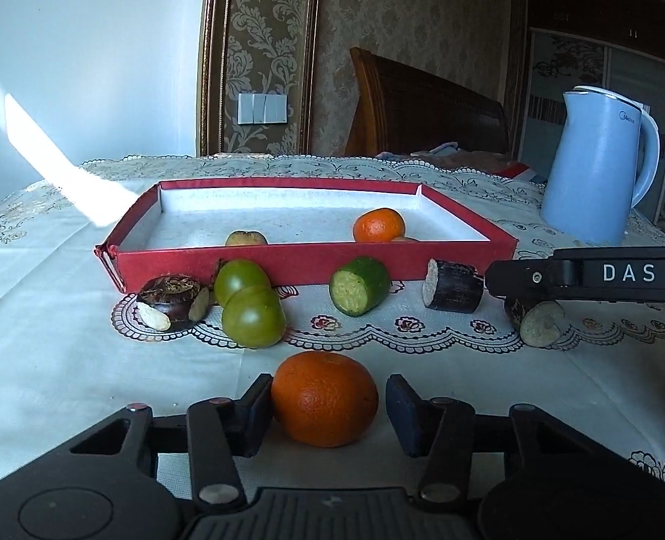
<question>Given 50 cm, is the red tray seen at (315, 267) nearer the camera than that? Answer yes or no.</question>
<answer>yes</answer>
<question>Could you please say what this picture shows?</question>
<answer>A gripper is positioned around an orange fruit on a cloth-covered table, with a shallow box, other produce and a kettle beyond it.</answer>
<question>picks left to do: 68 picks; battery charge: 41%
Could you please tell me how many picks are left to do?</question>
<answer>68 picks are left.</answer>
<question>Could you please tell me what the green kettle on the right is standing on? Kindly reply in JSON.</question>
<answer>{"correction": "the kettle is blue, not green", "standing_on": "a table covered with a pale cloth"}</answer>
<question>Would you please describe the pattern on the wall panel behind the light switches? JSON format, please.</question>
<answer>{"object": "wall panel", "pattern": "ornate leafy scrollwork"}</answer>
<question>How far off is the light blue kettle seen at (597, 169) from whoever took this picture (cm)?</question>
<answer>roughly 43 cm</answer>
